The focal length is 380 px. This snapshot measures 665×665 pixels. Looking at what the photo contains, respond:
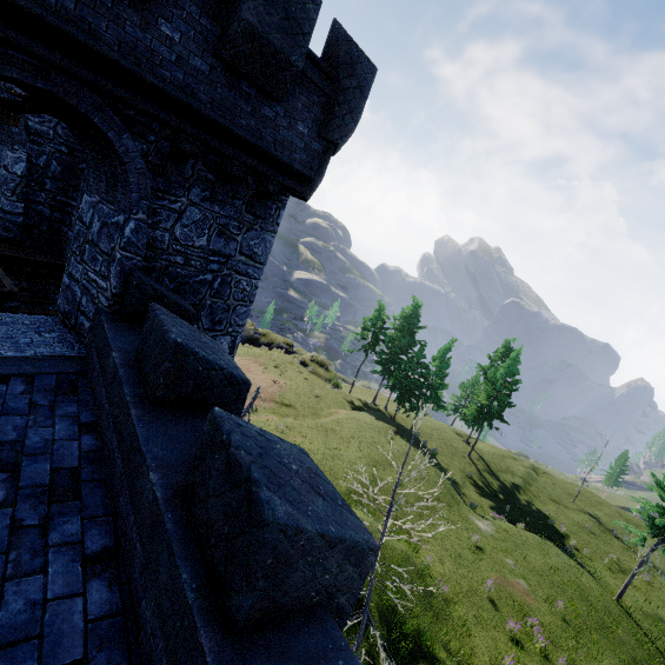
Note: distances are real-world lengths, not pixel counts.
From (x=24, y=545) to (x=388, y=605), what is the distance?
1612 centimetres

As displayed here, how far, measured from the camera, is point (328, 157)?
28.5 feet

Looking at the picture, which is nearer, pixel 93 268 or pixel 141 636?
pixel 141 636

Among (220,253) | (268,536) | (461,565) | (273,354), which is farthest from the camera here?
(273,354)

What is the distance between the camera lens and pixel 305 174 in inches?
335

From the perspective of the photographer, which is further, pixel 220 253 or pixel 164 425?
pixel 220 253

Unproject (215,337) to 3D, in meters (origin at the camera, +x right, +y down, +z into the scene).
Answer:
(-2.82, 0.10, 9.31)

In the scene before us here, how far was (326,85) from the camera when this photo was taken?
26.0 feet

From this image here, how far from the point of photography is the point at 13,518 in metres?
3.95

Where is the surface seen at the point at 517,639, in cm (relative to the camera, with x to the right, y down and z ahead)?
(872, 1440, 1770)

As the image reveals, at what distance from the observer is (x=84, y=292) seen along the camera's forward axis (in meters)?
7.63

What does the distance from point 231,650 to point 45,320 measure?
8089 millimetres

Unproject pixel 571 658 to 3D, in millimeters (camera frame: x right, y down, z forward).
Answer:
(11321, 15369, 17714)

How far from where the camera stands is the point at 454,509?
88.1 feet

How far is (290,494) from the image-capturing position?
2.77 meters

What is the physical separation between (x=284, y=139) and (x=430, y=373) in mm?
32484

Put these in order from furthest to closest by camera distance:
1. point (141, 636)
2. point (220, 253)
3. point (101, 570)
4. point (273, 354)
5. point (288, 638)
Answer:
point (273, 354) → point (220, 253) → point (101, 570) → point (141, 636) → point (288, 638)

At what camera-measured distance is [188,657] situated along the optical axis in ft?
8.34

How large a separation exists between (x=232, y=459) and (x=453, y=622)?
773 inches

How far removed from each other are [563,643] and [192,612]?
2449cm

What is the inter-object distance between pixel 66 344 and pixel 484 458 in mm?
43885

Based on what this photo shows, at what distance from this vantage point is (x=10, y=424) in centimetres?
509

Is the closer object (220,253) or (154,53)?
(154,53)
